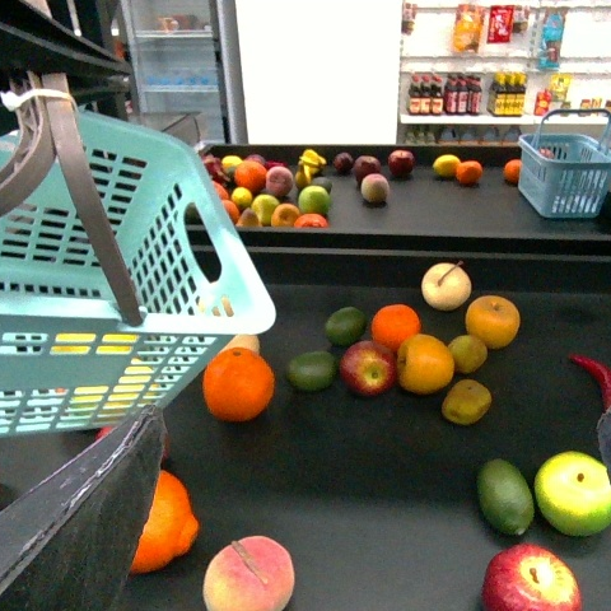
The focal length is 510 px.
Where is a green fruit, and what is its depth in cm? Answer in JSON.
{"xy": [504, 493], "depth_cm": 53.0}
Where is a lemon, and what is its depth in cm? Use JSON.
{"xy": [444, 166], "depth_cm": 153.8}
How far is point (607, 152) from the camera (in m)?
1.255
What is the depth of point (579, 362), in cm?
77.5
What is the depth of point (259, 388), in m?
0.656
